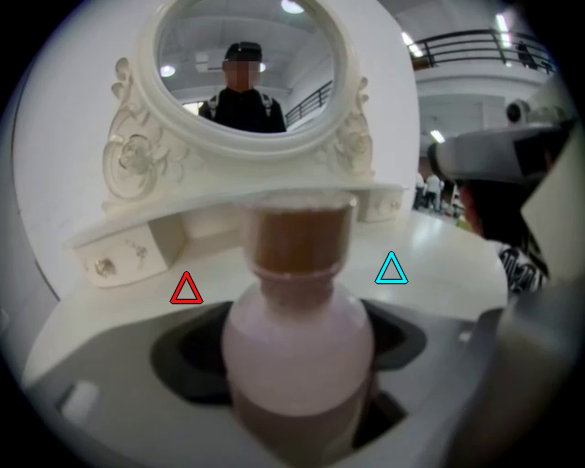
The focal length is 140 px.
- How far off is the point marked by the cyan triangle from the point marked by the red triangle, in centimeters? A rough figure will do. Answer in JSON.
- {"estimate_cm": 27}
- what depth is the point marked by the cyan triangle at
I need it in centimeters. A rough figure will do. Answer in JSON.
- {"estimate_cm": 17}
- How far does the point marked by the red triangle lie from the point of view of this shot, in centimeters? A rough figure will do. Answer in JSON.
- {"estimate_cm": 14}
